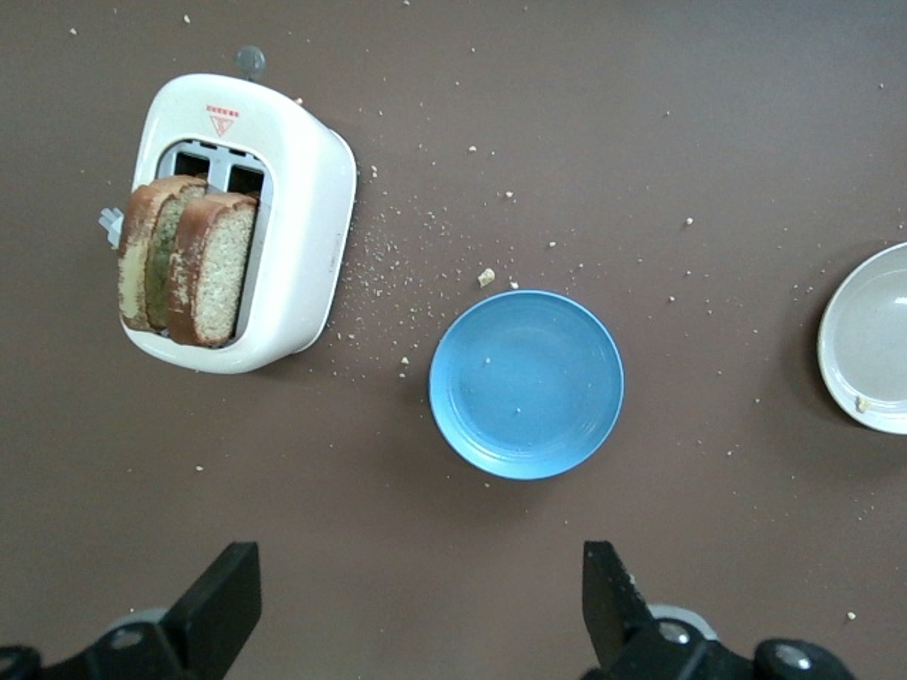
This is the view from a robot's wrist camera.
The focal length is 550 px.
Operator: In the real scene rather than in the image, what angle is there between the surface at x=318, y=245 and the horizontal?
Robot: 89°
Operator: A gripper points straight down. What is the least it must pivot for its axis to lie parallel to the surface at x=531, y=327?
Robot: 81°
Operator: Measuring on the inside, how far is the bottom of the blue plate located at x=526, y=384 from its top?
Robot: 1.9 centimeters
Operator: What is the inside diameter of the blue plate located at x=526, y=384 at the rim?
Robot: 18.5 centimeters
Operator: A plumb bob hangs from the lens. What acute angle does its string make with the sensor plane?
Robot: 81°
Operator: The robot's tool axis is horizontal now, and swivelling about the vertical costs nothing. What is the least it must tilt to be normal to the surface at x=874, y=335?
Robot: 89°
